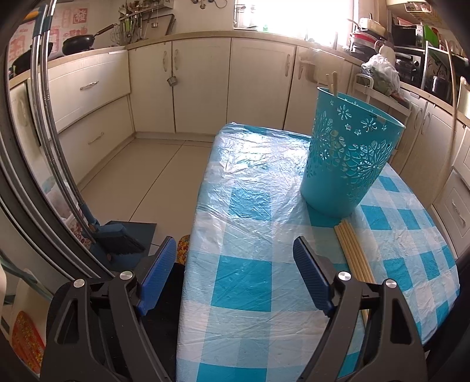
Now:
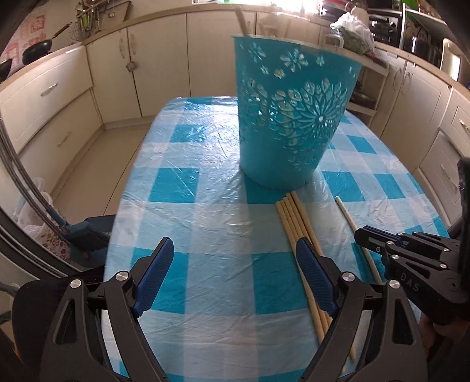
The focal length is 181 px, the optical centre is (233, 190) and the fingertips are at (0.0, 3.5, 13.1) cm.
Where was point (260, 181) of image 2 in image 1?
[318, 208]
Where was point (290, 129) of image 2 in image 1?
[355, 171]
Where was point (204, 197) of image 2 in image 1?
[278, 217]
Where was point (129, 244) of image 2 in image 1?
[213, 251]
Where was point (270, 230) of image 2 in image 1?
[330, 247]
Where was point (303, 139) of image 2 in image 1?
[361, 179]
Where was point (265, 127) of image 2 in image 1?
[337, 168]
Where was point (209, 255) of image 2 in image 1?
[288, 263]
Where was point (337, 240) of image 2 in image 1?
[374, 258]
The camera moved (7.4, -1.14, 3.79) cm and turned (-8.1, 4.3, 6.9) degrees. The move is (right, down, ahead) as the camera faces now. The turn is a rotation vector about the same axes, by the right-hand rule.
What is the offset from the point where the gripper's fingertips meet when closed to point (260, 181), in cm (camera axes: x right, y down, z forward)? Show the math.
Same point in image 1: (318, 208)
Lens distortion: too large to triangulate
Depth by eye ≈ 20.7 cm
Right of the camera = (x − centre x) × depth / focal length = (260 − 233) × 20.7 / 181 = 3.1 cm
Down from the camera = (y − centre y) × depth / focal length = (181 − 190) × 20.7 / 181 = -1.0 cm
From the fingertips = (right, down, depth) − fingertips = (3.1, -1.0, 20.7) − (0.0, 3.5, 13.1) = (3.1, -4.5, 7.6) cm
Between the fingers? no
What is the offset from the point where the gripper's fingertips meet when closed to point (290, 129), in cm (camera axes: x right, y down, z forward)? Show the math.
Same point in image 1: (355, 171)
Lens distortion: too large to triangulate
Depth by eye ≈ 14.0 cm
Right of the camera ≈ 4.8 cm
Down from the camera ≈ -5.1 cm
From the fingertips = (right, down, depth) − fingertips = (4.8, -5.1, 14.0) − (0.0, 3.5, 13.1) = (4.8, -8.6, 0.9) cm
Between the fingers? no
